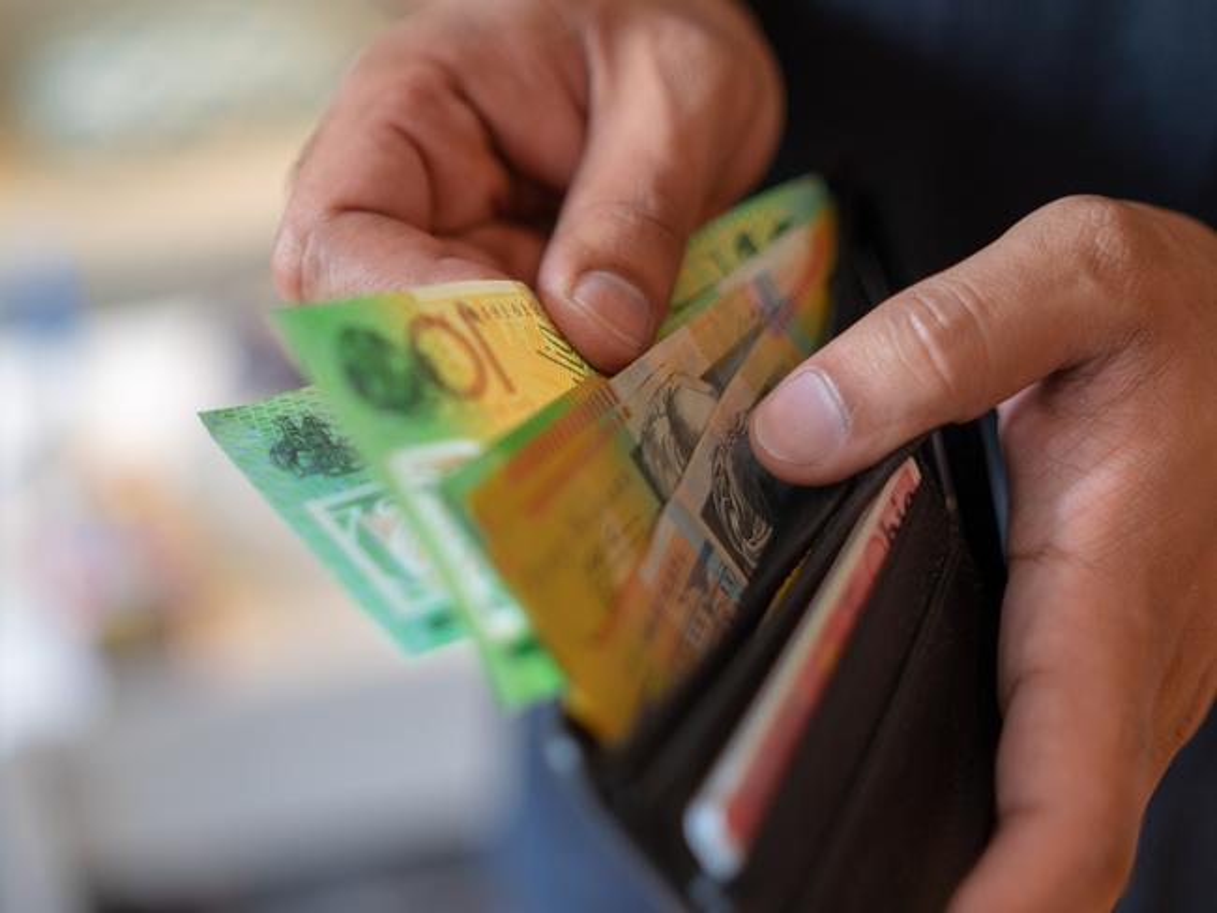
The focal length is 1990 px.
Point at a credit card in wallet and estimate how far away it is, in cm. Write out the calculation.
Pixel: (792, 691)
Edge pixels: (703, 867), (912, 463)
Apparent size = sqrt((912 - 703)**2 + (867 - 463)**2) = 455 px
Real size ~ 7.0 cm
Depth = focal length * real size / apparent size = 1990 * 7.0 / 455 = 30.6 cm
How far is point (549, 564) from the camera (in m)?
0.312
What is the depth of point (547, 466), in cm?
32.1
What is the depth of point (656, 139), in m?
0.444
